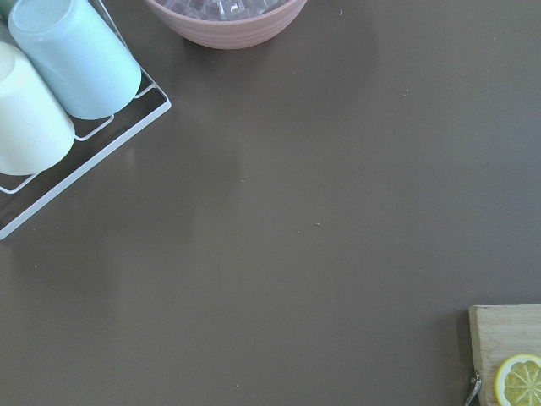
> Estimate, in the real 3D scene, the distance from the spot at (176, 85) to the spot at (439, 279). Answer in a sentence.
The distance is about 34.3cm.
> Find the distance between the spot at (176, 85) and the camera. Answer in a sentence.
The depth is 43.4cm.
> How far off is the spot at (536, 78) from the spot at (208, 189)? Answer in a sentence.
My estimate is 38.7cm.
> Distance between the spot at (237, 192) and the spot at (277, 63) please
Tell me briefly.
About 15.5cm, straight-line.
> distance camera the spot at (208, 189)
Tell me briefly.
Around 40.9cm.
